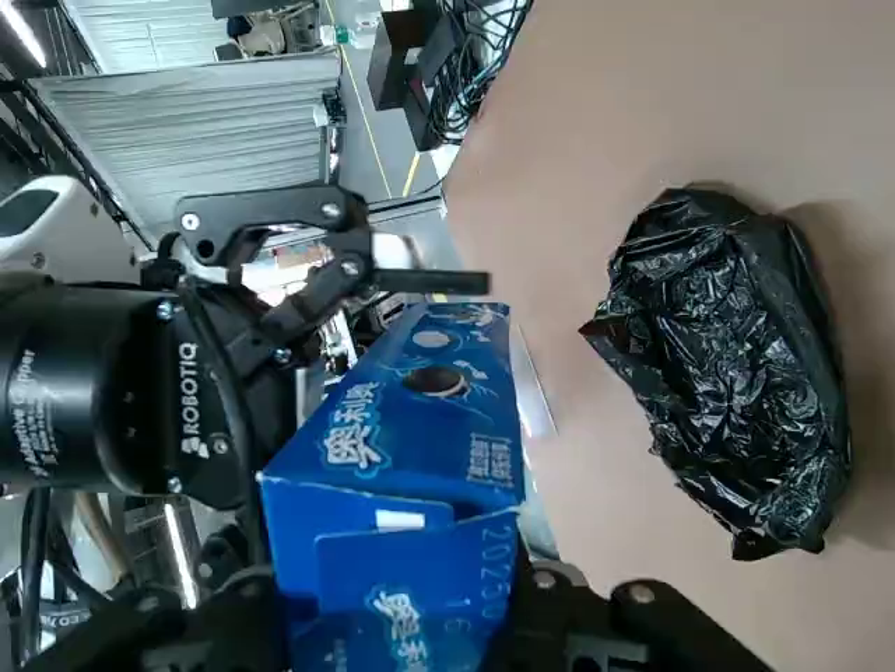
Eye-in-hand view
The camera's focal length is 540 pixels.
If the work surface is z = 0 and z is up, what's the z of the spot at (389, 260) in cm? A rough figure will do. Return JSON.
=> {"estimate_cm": 41}
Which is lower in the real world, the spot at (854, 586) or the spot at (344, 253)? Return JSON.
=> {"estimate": "spot at (854, 586)"}
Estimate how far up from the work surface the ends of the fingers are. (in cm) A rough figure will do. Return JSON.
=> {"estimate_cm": 43}
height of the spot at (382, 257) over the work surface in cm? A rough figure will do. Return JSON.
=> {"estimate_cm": 41}
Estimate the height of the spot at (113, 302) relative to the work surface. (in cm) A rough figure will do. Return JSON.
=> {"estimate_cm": 50}
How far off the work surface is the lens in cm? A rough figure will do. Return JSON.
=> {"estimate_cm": 45}
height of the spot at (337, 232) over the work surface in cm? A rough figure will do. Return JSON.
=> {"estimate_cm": 43}
